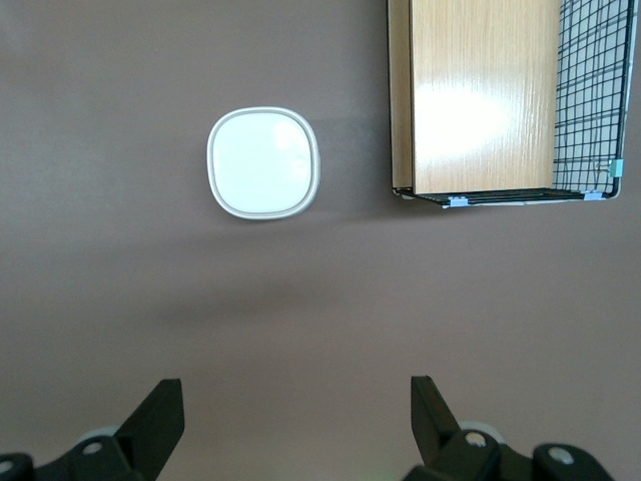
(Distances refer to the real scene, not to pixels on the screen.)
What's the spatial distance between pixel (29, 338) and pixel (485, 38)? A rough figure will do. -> around 79 centimetres
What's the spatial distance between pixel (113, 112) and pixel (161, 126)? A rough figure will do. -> around 7 centimetres
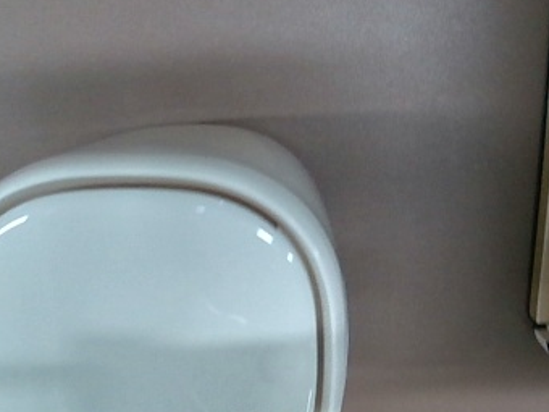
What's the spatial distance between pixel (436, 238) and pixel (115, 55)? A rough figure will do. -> around 19 centimetres
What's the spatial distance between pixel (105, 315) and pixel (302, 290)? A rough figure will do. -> around 6 centimetres
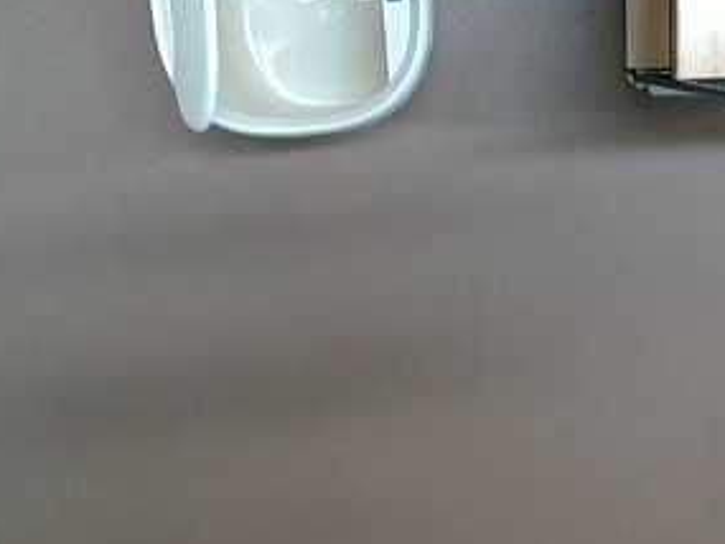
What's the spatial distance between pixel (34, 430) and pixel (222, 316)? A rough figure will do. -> around 15 centimetres
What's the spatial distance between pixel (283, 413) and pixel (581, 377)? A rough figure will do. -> around 20 centimetres
